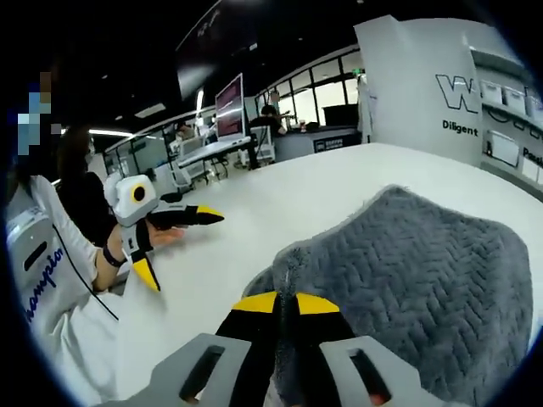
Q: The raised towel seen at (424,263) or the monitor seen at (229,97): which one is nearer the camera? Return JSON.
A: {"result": "raised towel"}
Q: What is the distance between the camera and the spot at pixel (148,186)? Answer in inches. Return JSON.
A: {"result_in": 8.8}
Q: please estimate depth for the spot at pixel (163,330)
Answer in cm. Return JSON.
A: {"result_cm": 13.8}
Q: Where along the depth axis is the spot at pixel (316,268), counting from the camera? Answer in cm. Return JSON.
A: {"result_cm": 19.5}
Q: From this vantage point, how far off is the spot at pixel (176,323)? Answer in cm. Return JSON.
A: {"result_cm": 14.8}
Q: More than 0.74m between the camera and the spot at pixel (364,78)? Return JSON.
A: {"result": true}
